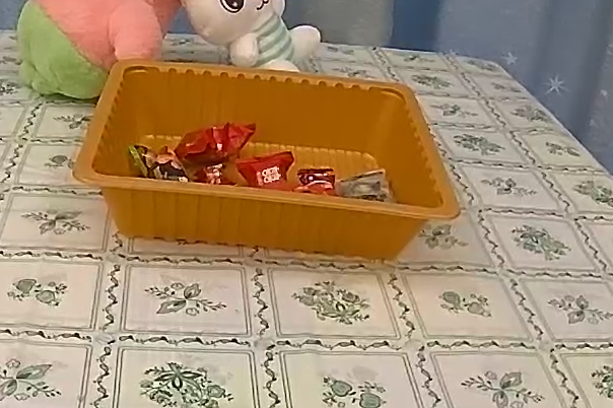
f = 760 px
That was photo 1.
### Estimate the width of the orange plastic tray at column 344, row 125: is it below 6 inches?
no

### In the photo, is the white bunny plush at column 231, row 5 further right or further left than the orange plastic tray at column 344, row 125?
left

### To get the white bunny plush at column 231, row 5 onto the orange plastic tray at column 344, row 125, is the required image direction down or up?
down

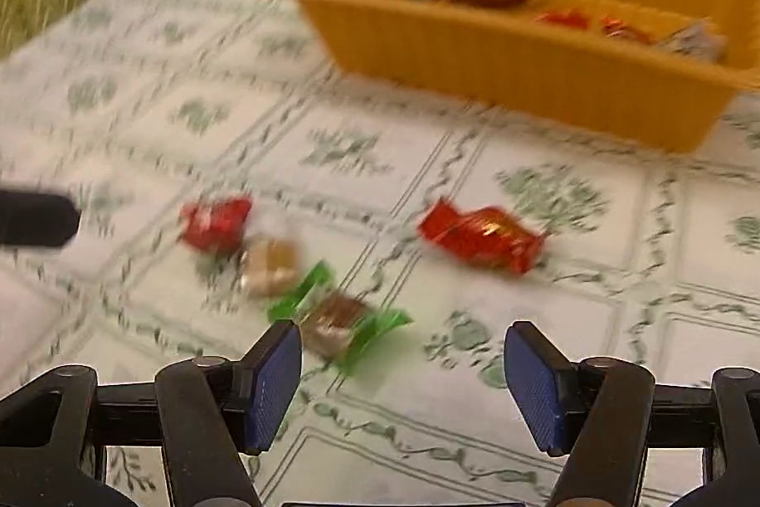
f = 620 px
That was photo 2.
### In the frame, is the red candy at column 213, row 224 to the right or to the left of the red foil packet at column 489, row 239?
left

